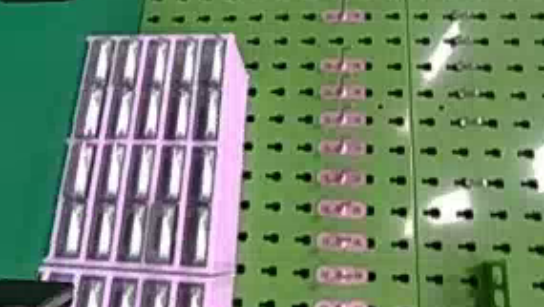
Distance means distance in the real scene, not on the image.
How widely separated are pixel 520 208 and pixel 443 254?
137mm

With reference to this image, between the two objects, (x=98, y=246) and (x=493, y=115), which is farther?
(x=493, y=115)

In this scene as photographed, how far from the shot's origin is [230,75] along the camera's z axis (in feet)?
1.93

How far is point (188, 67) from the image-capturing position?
1.854 feet

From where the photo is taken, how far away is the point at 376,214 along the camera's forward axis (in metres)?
0.64

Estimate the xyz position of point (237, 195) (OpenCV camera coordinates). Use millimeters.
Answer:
(-55, 66, 656)

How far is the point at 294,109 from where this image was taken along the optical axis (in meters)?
0.70

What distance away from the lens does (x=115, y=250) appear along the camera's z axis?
1.689 feet

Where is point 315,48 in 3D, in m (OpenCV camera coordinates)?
(0.077, -0.186, 0.726)

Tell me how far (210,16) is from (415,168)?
17.95 inches

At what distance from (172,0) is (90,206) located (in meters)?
0.44

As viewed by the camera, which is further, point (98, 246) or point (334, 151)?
point (334, 151)

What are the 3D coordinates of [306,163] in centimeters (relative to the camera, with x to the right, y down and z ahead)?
(5.6, 1.5, 67.6)

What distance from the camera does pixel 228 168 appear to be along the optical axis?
596mm

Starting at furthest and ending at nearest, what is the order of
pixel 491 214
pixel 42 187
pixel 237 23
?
1. pixel 237 23
2. pixel 491 214
3. pixel 42 187

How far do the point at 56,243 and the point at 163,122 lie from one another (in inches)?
8.09

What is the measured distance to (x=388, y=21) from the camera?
725mm

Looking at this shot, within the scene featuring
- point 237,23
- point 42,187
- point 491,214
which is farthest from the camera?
point 237,23

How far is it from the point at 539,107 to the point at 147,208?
0.62 metres

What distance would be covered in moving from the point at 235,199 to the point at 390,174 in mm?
247

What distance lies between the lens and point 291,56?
72.7 cm

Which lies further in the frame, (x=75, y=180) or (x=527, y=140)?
(x=527, y=140)

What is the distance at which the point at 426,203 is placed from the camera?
2.101ft
